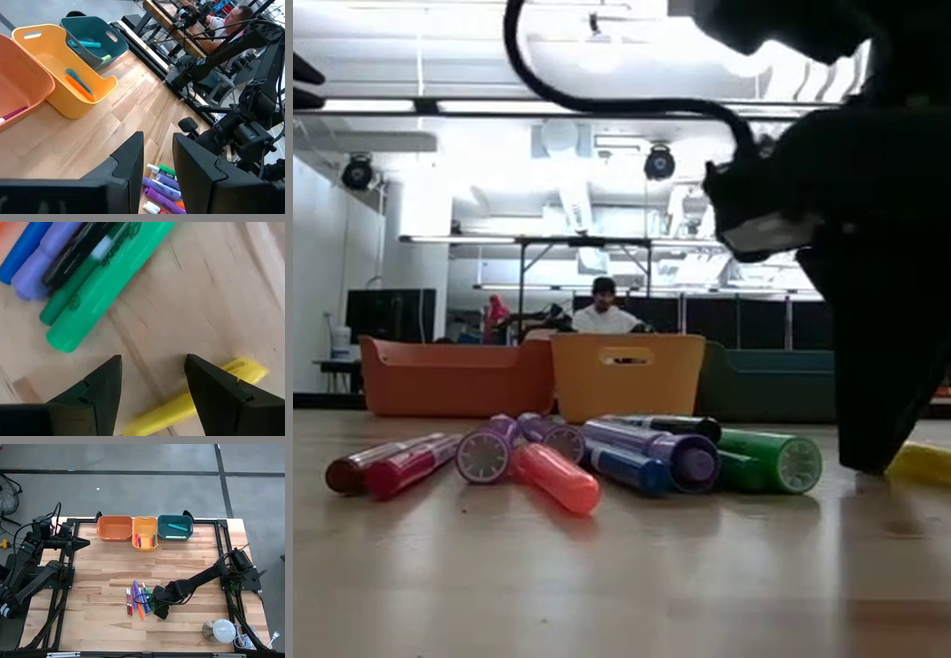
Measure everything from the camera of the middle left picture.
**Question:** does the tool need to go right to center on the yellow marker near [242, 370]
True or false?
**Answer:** true

